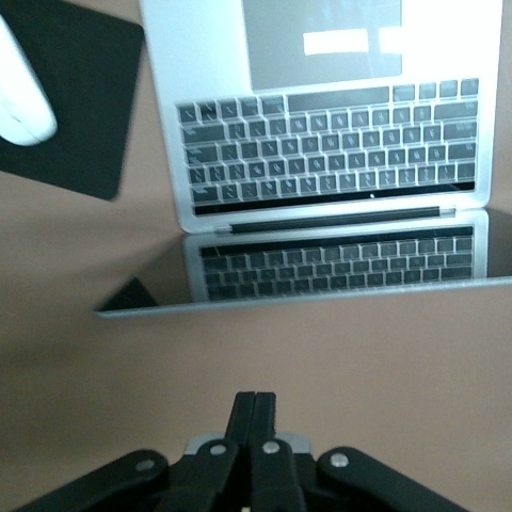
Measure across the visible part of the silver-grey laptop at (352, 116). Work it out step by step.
Real span ≈ 30.3 cm
Edges: (161, 116), (493, 116)
Span in pixels = 493 − 161 = 332 px
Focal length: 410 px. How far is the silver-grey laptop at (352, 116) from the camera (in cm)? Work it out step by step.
Distance = focal length × real span ÷ span in pixels = 410 × 30.3 ÷ 332 = 37.4 cm
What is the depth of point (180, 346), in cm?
45.6
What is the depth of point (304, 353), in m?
0.46
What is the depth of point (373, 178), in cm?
39.3
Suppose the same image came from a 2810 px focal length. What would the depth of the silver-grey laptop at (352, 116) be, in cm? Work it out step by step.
Distance = focal length × real span ÷ span in pixels = 2810 × 30.3 ÷ 332 = 256.5 cm
